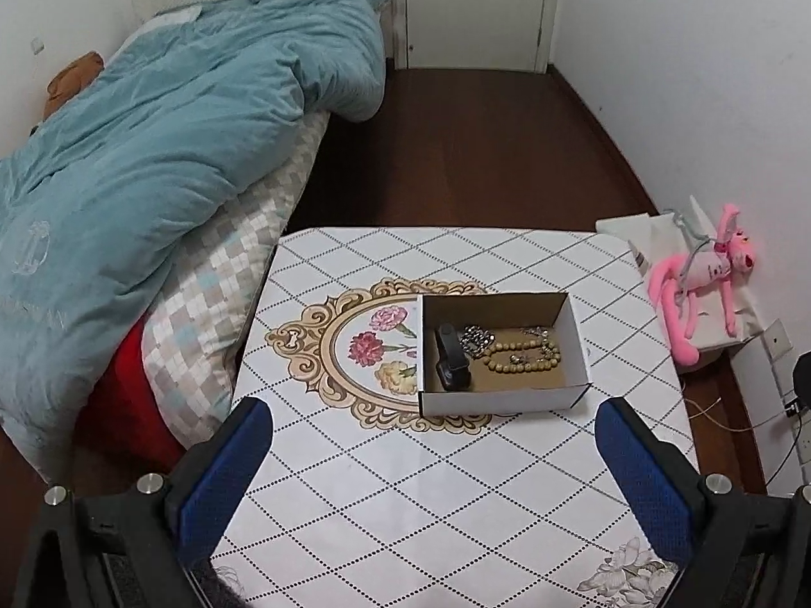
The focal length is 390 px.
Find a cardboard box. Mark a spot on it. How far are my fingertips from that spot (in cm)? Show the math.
Where the fingertips would meet: pixel (430, 387), depth ≈ 13.1 cm
Cardboard box: pixel (550, 310), depth ≈ 47.2 cm
Ahead = object depth − fingertip depth = 47.2 − 13.1 = 34.1 cm
Right of the fingertips ≈ 14.7 cm
Down from the fingertips ≈ -0.3 cm
Total distance = √(ahead² + right² + down²) = √(34.1² + 14.7² + (-0.3)²) = 37.1 cm
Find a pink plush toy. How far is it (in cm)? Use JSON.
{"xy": [732, 255], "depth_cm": 75.6}
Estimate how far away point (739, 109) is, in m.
0.709
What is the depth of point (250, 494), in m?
0.359
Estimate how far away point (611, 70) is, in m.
1.397
